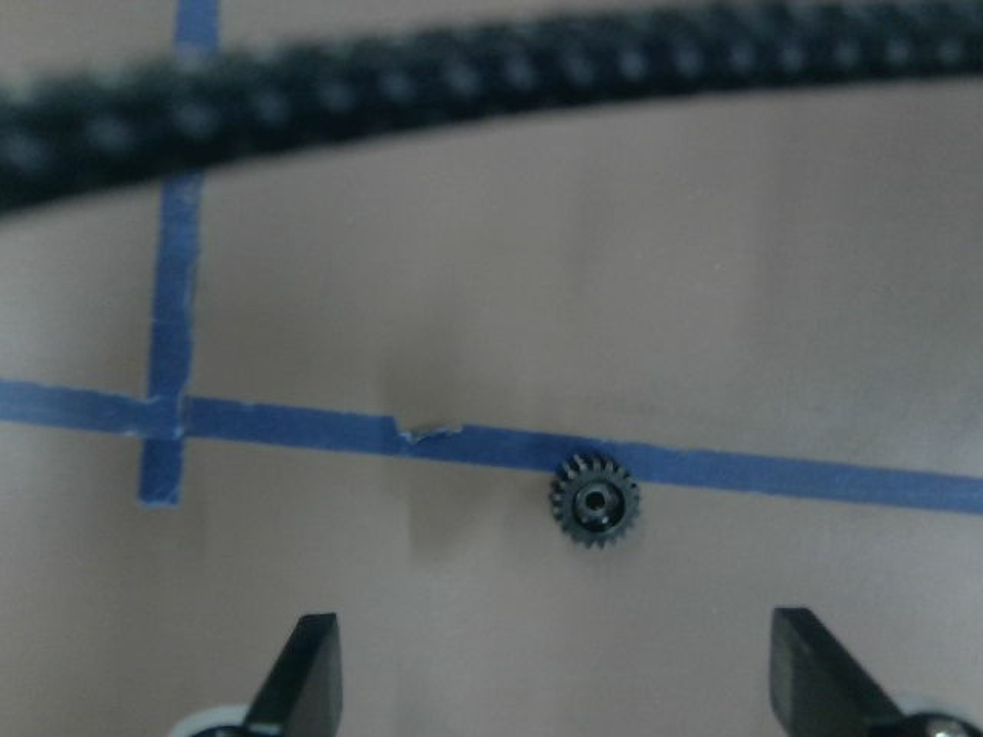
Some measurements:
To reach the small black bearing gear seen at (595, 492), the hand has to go right.
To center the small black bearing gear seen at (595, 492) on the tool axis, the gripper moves 1.2 centimeters right and 2.6 centimeters up.
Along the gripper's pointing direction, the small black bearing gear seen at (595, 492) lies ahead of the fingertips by 1.9 centimeters.
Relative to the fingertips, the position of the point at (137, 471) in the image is higher.
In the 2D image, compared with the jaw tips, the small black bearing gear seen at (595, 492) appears higher.
